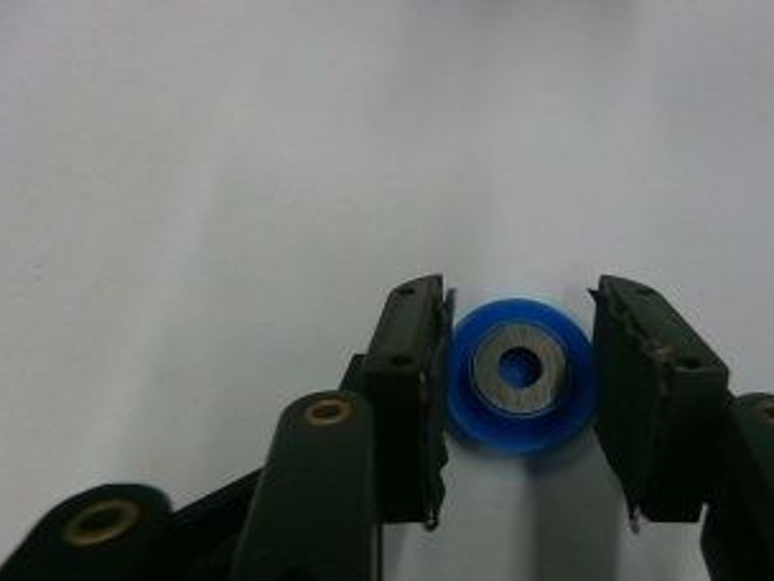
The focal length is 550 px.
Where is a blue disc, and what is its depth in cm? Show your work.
Location: (538, 429)
Edge pixels: (521, 299), (521, 449)
Size in the image = 449 − 299 = 150 px
Actual size ≈ 2.7 cm
Depth = focal length × actual size / size in the image = 550 × 2.7 / 150 = 9.9 cm
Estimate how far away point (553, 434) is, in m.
0.100
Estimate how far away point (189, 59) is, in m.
0.147
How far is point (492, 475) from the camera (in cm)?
10.3
